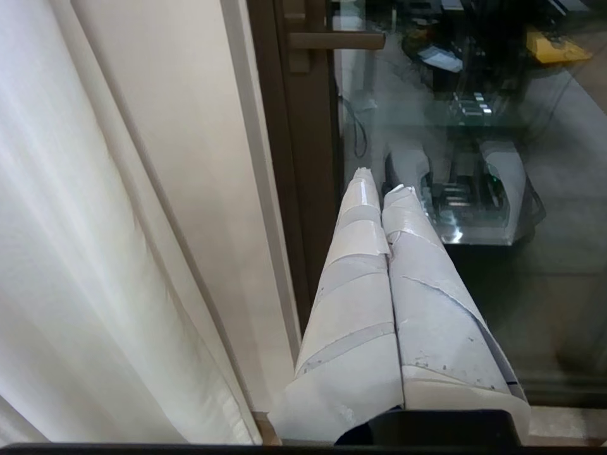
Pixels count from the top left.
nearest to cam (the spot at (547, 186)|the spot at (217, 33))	The spot at (217, 33)
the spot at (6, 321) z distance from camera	20.4 inches
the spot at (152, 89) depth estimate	19.8 inches
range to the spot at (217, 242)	26.2 inches
